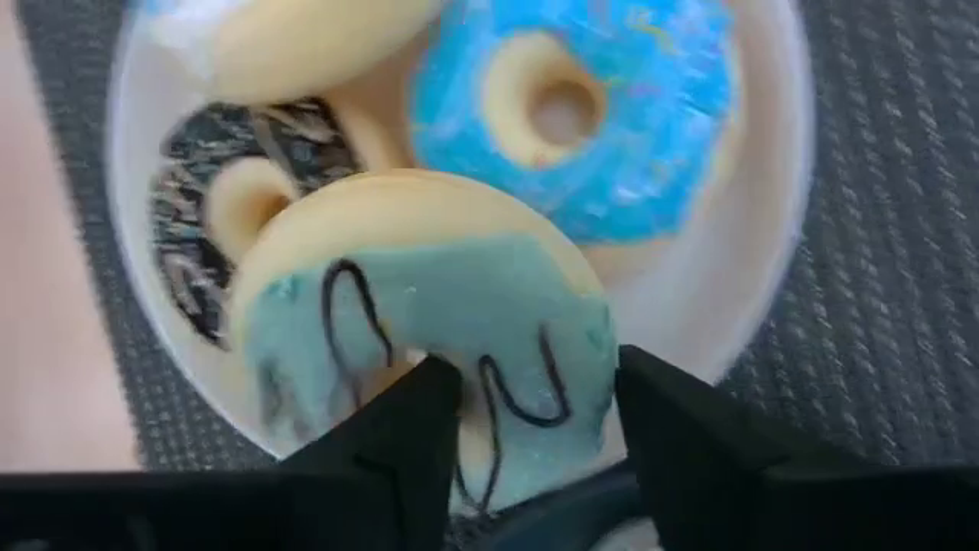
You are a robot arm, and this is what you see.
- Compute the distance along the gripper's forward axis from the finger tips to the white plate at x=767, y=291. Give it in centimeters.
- 1.2 centimeters
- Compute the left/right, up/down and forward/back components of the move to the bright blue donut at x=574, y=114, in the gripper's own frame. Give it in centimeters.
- 0.9 centimeters right / 5.1 centimeters up / 2.7 centimeters forward
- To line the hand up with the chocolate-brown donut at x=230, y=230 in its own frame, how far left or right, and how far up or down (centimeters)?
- 8.1 centimeters left / 2.1 centimeters up
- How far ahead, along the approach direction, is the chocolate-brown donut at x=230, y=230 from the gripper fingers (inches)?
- 1.3 inches
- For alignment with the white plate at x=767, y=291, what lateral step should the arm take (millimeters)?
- 54 millimeters right
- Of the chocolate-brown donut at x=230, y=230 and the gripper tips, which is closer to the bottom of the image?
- the gripper tips
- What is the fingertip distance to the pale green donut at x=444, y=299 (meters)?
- 0.030 meters
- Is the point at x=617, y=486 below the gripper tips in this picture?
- yes
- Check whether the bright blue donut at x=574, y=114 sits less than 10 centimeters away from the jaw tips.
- yes
